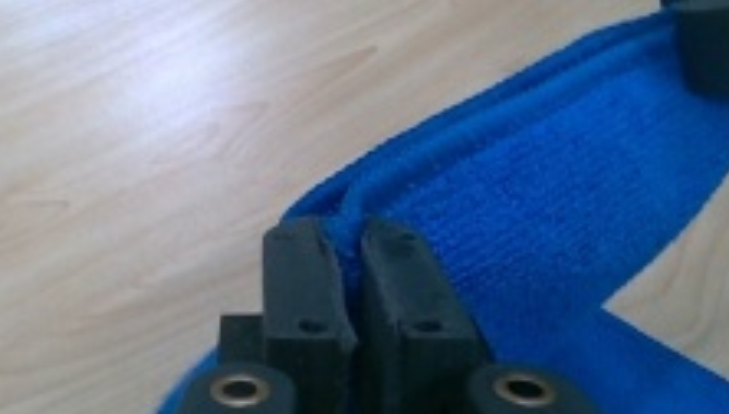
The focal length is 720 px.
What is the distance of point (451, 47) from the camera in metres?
0.37

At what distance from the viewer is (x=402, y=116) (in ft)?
1.06

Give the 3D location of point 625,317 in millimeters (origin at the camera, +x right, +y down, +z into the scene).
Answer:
(89, 38, 260)

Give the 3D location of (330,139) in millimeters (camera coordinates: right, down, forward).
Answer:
(-16, -28, 305)

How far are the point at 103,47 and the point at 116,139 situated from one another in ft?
0.23

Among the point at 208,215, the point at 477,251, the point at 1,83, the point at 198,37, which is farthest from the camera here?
the point at 198,37

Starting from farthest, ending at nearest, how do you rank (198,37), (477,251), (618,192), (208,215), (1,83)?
1. (198,37)
2. (1,83)
3. (208,215)
4. (618,192)
5. (477,251)

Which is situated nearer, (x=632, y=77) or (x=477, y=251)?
(x=477, y=251)

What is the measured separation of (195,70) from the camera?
0.33 m

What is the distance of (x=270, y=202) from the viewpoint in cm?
27.4

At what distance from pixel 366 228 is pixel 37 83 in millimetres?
257

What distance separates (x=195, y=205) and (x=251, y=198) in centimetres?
2.2

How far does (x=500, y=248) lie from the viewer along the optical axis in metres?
0.12

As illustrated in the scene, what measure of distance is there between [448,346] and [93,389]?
167 mm

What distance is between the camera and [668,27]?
169 mm

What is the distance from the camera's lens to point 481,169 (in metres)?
0.13

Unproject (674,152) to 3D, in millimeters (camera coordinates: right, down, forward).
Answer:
(64, -11, 160)

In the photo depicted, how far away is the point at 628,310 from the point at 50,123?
0.778 ft

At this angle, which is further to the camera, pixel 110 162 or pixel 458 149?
pixel 110 162

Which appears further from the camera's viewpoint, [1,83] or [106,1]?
[106,1]

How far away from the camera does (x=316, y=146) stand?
30.2cm

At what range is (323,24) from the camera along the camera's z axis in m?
0.37

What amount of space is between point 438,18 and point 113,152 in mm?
190
